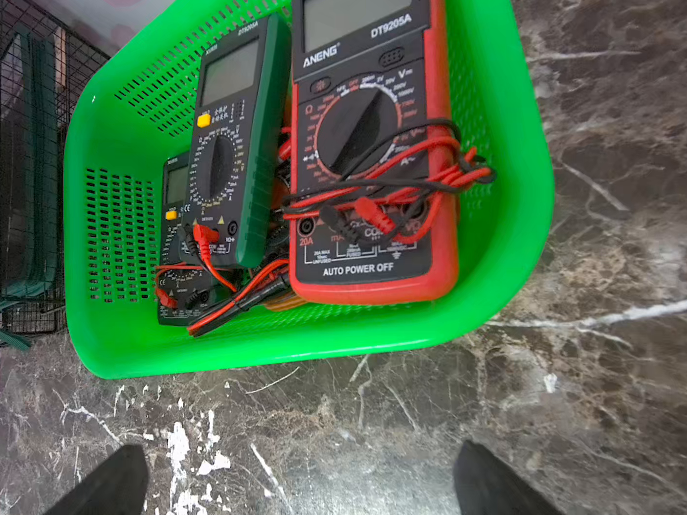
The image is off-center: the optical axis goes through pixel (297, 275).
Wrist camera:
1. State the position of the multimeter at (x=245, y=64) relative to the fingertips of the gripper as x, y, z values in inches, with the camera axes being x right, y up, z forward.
(-1.5, 7.6, 5.6)
